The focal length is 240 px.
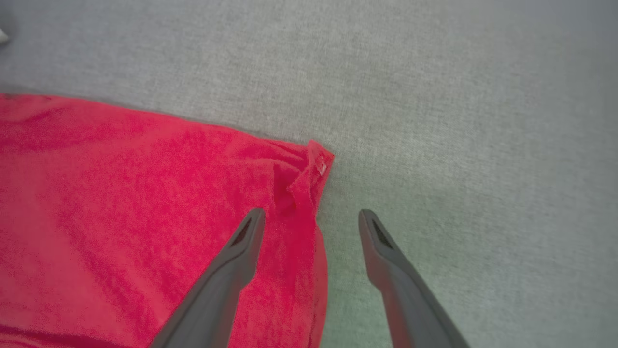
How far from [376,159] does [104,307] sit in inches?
7.22

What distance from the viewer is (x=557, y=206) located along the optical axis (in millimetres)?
154

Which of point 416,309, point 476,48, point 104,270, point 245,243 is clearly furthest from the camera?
point 476,48

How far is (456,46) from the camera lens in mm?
173

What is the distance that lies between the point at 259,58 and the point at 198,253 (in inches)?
5.16

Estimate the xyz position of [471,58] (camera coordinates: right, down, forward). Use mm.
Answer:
(121, -85, 172)

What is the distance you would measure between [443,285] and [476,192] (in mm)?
63

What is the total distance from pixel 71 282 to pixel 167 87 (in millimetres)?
131

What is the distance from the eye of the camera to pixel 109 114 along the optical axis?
147 mm

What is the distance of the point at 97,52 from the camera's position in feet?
0.52

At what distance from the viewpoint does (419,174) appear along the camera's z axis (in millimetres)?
152

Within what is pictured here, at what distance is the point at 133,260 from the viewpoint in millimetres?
136

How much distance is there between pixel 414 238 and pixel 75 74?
248mm

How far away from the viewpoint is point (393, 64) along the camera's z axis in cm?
16.7

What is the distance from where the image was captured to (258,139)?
0.15 m

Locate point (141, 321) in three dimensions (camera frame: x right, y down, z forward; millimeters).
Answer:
(-94, 83, 130)

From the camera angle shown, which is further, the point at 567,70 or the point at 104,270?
the point at 567,70

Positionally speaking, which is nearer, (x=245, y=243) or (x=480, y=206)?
(x=245, y=243)

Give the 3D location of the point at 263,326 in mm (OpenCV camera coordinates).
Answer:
(-24, 84, 129)

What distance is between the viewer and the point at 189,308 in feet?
0.20

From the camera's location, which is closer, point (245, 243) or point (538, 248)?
point (245, 243)

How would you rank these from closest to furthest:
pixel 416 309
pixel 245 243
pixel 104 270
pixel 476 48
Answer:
pixel 416 309, pixel 245 243, pixel 104 270, pixel 476 48
